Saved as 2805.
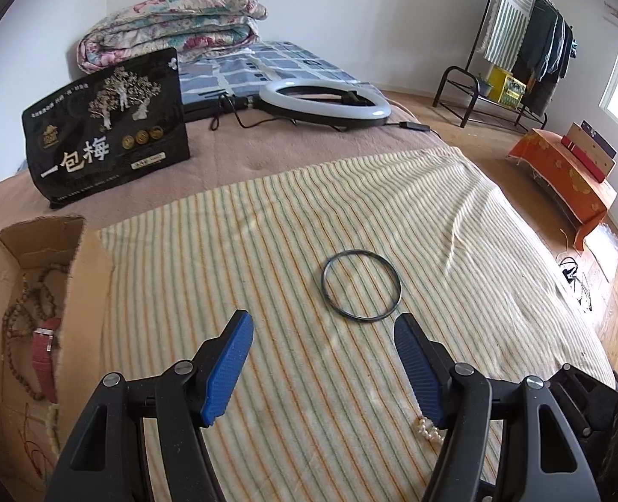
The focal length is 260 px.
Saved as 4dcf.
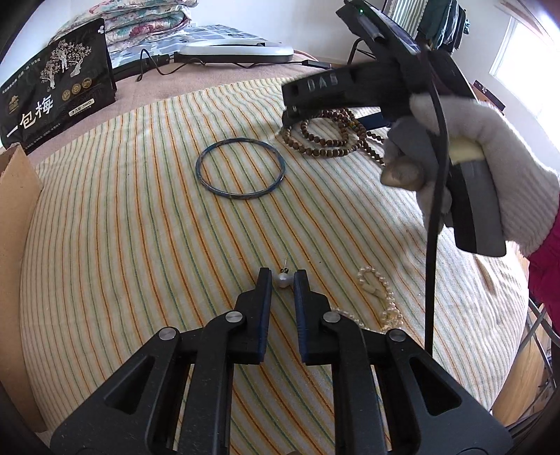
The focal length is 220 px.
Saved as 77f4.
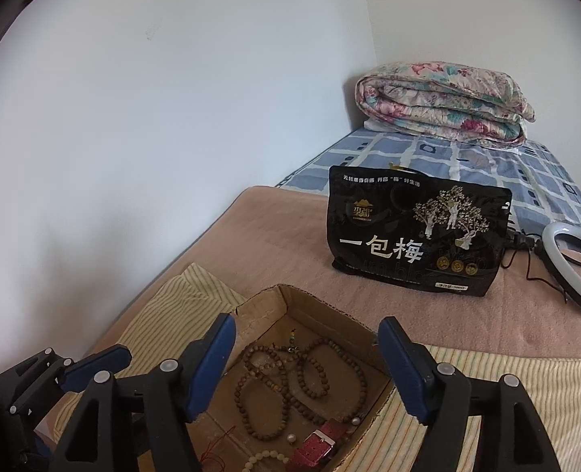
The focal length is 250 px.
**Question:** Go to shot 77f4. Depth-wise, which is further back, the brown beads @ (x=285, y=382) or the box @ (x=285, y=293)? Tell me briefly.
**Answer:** the box

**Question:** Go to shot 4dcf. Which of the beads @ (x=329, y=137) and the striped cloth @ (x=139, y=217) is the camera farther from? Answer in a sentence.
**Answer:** The farther one is the beads.

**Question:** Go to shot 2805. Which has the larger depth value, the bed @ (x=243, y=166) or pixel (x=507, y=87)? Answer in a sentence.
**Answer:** Pixel (x=507, y=87) is the more distant one.

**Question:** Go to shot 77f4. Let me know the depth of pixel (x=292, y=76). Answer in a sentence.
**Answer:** I'd say 62.8 cm.

